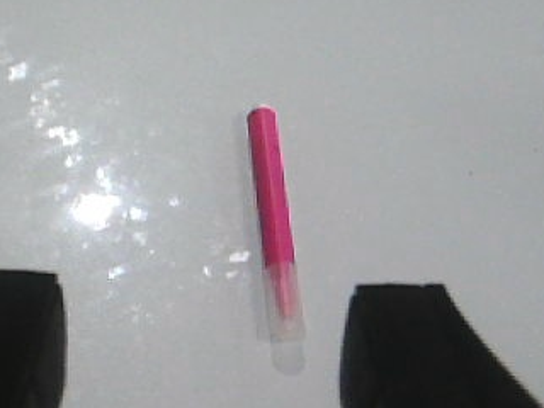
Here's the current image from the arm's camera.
the depth at the surface at (430, 111) (cm)? 47.8
camera to the surface at (198, 56) distance pls
Give it in cm. 47.6
Depth estimate for the surface at (34, 391), please. Give it in cm. 9.6
Range to the surface at (488, 352) (cm)? 10.2
Check whether the surface at (497, 342) lies at a greater depth than the surface at (160, 43). Yes or no? no
